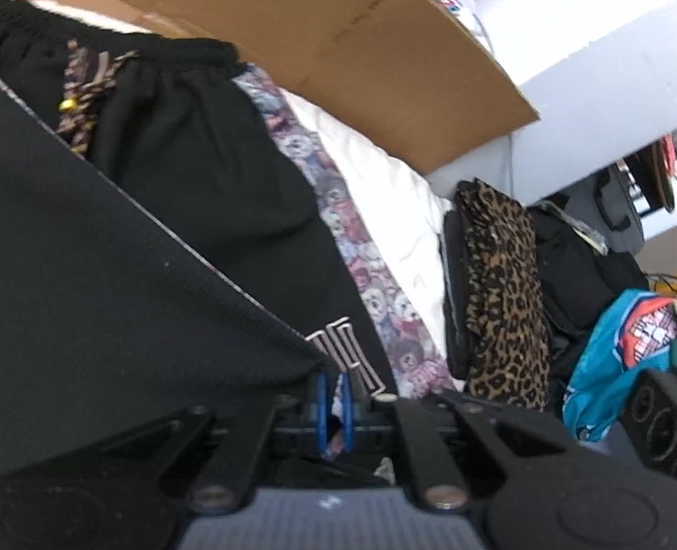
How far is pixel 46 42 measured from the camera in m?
0.209

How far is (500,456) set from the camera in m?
0.063

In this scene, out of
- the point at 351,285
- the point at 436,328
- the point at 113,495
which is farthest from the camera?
the point at 436,328

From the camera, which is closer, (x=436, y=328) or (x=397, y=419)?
(x=397, y=419)

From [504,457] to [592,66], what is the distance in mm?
485

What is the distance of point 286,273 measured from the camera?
0.962 feet

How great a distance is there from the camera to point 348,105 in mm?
425

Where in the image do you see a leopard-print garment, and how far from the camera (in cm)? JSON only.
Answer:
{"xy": [500, 285], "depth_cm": 40.0}

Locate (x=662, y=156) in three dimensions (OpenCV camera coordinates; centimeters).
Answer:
(69.6, -26.0, 61.5)

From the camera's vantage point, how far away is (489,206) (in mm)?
458

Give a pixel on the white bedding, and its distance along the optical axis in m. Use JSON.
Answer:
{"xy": [387, 189], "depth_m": 0.432}

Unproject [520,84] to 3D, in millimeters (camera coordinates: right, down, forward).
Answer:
(214, -224, 395)

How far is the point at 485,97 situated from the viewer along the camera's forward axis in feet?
1.234

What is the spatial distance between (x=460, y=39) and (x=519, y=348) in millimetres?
324

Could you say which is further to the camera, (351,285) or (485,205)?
(485,205)

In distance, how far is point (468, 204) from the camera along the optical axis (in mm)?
470

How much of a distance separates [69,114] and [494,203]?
466 mm

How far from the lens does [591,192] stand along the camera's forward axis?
689 millimetres

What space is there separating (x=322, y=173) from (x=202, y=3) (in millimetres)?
223
